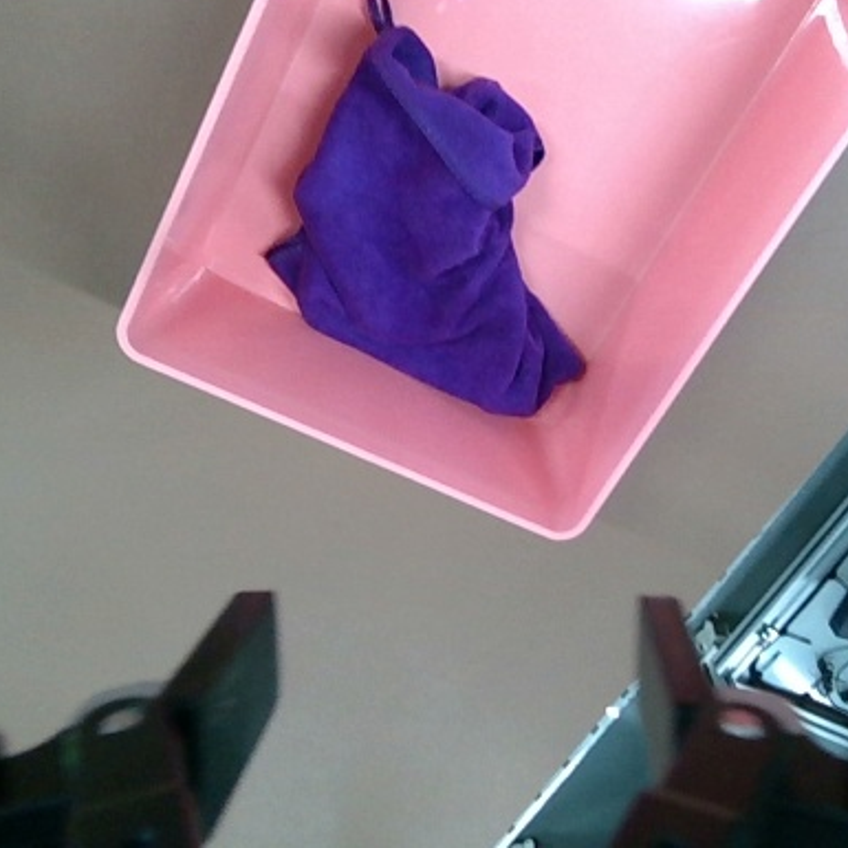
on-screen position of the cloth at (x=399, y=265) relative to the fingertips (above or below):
above
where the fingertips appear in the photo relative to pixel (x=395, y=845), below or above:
above
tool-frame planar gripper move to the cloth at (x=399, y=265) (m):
left by 0.050, then up by 0.056
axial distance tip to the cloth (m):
0.296
